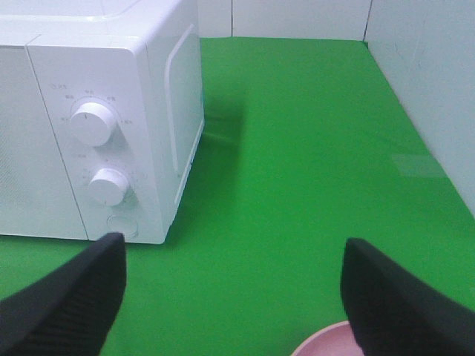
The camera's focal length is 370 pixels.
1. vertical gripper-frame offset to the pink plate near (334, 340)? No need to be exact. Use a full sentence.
Measured in the wrist cam image, the pink plate's vertical distance from the end effector's aim line is 0.20 m down.
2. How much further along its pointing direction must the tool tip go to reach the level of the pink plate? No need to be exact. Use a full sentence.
Ignoring sideways offset, the pink plate is ahead of the fingertips along the gripper's axis by 0.15 m.
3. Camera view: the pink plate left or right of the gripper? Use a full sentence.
Compared with the jaws, the pink plate is off to the right.
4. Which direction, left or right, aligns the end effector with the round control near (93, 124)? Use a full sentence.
From the hand's current position, the round control near (93, 124) is to the left.
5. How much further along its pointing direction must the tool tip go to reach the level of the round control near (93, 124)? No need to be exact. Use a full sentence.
The fingertips would draw level with the round control near (93, 124) after a forward move of 0.21 m.
